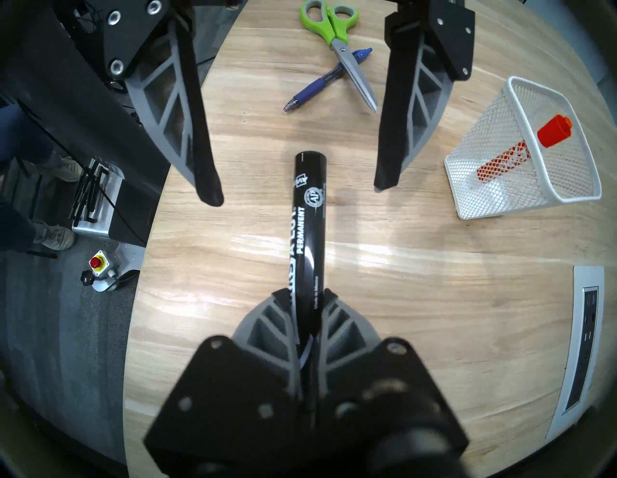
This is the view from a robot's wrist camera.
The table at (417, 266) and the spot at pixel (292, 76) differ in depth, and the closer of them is the table at (417, 266).
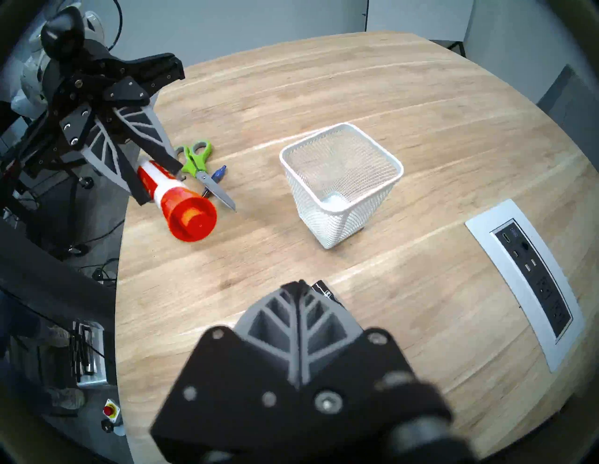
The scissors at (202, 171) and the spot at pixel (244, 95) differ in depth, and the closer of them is the scissors at (202, 171).
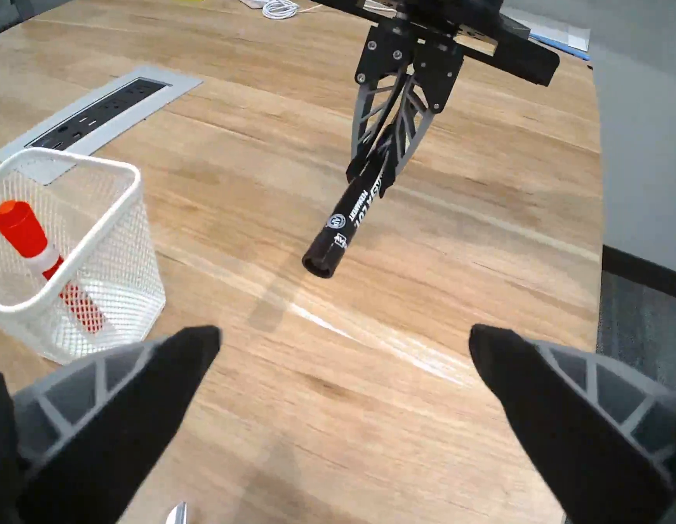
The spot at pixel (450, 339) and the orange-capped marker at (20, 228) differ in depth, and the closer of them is the orange-capped marker at (20, 228).
